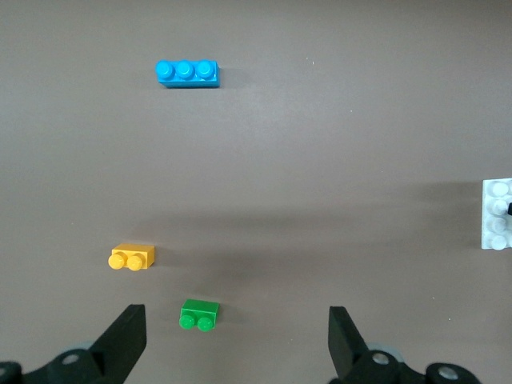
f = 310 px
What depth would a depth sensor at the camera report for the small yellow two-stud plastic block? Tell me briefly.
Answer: Roughly 525 mm from the viewpoint.
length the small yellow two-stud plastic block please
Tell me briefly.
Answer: Around 71 mm long.
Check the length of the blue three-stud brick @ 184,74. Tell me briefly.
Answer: 97 mm, roughly.
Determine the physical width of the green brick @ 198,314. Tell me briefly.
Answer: About 62 mm across.
